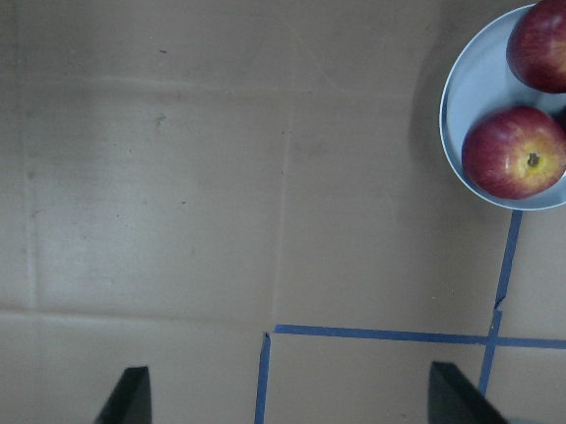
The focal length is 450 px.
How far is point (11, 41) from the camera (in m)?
0.413
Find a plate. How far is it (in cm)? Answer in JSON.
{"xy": [481, 85], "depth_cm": 41.7}
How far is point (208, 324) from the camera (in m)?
0.475
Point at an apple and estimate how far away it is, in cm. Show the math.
Location: (514, 147)
Edge pixels: (513, 107), (513, 199)
Apparent size = 199 - 107 = 92 px
Real size ~ 7.6 cm
Distance = focal length * real size / apparent size = 450 * 7.6 / 92 = 37.2 cm
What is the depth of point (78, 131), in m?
0.431
